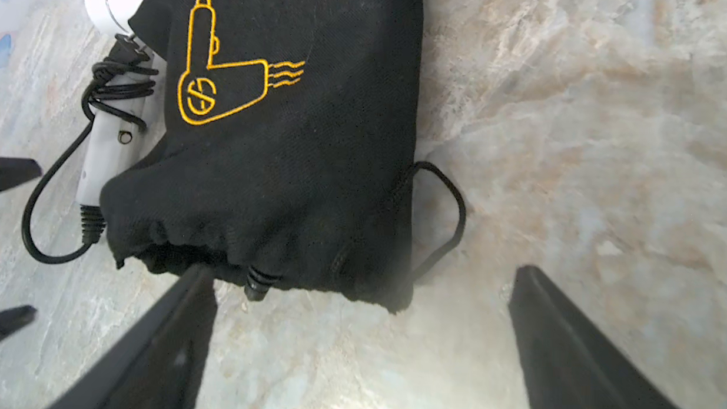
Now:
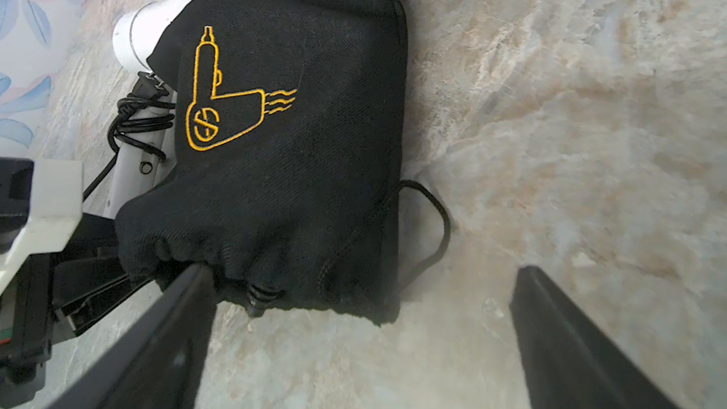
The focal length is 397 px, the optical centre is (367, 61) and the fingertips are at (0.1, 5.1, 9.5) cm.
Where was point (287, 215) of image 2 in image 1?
[298, 200]
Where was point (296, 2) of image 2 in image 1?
out of view
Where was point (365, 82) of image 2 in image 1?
[383, 56]
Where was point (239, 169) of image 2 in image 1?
[245, 148]
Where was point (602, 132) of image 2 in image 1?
[633, 117]
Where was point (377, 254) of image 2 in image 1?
[392, 240]
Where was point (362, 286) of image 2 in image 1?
[377, 273]
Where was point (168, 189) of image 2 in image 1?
[163, 168]
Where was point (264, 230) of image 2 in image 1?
[273, 216]
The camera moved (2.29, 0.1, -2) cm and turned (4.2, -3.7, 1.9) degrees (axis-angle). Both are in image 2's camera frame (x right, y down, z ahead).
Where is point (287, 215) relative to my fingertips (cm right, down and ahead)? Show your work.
Match in image 1: (298, 200)
Lens distortion: small
Corrected for the turn = (298, 200) rotated by (-4.2, 3.7, -1.9) degrees = (328, 234)
Disparity in x = 328 - 287 = 41 px
Pixels from centre = 328 - 367 = -39 px
Depth = (focal length * move right - pixels from centre * move ahead) / disparity = (397 * 2.29 - (-39) * (-2)) / 41 = (909.13 - 78) / 41 = 831.13 / 41 = 20.3 cm
Right of the camera ~ -4.1 cm
Down from the camera ~ 7.4 cm
Offset = (right, down, depth) - fingertips = (-4.1, 7.4, 20.3) - (0.1, 5.1, 9.5) = (-4.2, 2.3, 10.8) cm
Would closing now pinch that exact spot? no
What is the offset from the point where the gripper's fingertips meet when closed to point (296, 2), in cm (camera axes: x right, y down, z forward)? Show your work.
Match in image 1: out of view, so can't triangulate
Estimated depth ~ 24.8 cm
Right of the camera ~ -4.5 cm
Down from the camera ~ -3.4 cm
Offset = (right, down, depth) - fingertips = (-4.5, -3.4, 24.8) - (0.1, 5.1, 9.5) = (-4.6, -8.5, 15.3) cm
Would closing now pinch that exact spot? no
